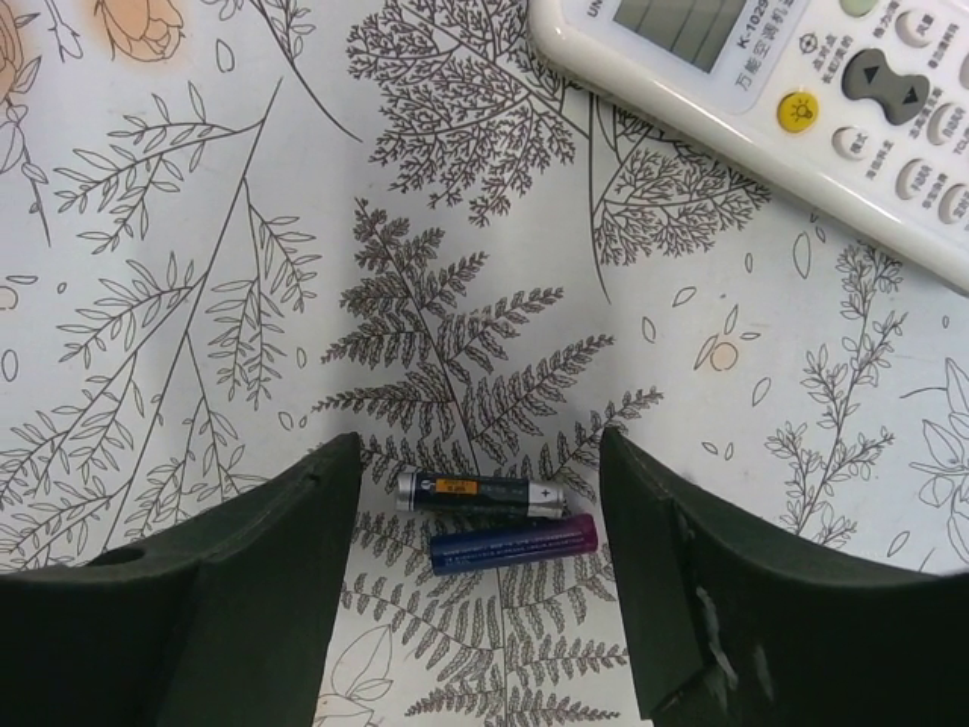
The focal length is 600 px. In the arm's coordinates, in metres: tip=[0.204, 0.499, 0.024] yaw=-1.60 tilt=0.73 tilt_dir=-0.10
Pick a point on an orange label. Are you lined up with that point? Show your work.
Orange label: at (453, 486)
Where the gripper would land if it went straight down: (478, 441)
Offset right in the image: about -0.007 m
Offset up in the image: about -0.010 m
Image right, in the arm's axes = (cos(yaw), sin(yaw)) = (cos(-1.60), sin(-1.60)) = (-0.029, -1.000)
Image up, in the arm's axes = (-sin(yaw), cos(yaw)) = (1.000, -0.029)
Move = offset right * image right + offset up * image up = -0.007 * (-0.029, -1.000) + (-0.010) * (1.000, -0.029) = (-0.010, 0.007) m
New position = tip + move = (0.204, 0.499) + (-0.010, 0.007) = (0.194, 0.506) m
Length of the move = sqrt((-0.010)^2 + 0.007^2) = 0.012 m
Lined up (within 0.02 m)? 0.012 < 0.02, so yes
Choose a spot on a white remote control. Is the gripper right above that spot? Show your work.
White remote control: at (789, 108)
Where the gripper would land if it went straight down: (478, 441)
Offset right in the image: about 0.063 m
Offset up in the image: about 0.076 m
Image right, in the arm's axes = (cos(yaw), sin(yaw)) = (cos(-1.60), sin(-1.60)) = (-0.029, -1.000)
Image up, in the arm's axes = (-sin(yaw), cos(yaw)) = (1.000, -0.029)
Move = offset right * image right + offset up * image up = 0.063 * (-0.029, -1.000) + 0.076 * (1.000, -0.029) = (0.074, -0.065) m
New position = tip + move = (0.204, 0.499) + (0.074, -0.065) = (0.278, 0.434) m
Length of the move = sqrt(0.074^2 + (-0.065)^2) = 0.098 m
Lined up (within 0.02 m)? 0.098 >= 0.02, so no
